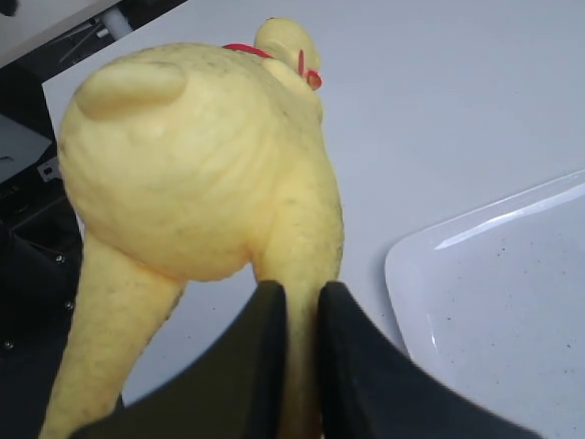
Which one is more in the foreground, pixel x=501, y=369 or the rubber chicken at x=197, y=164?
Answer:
Looks like the rubber chicken at x=197, y=164.
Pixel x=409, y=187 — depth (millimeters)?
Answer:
It's about 498 mm away.
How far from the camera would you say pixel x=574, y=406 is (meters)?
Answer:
The camera is 0.342 m from pixel x=574, y=406.
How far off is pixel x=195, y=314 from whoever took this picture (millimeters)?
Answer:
492 mm from the camera.
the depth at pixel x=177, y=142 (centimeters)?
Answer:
That's 11.2 cm.
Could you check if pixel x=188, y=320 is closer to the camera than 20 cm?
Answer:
no
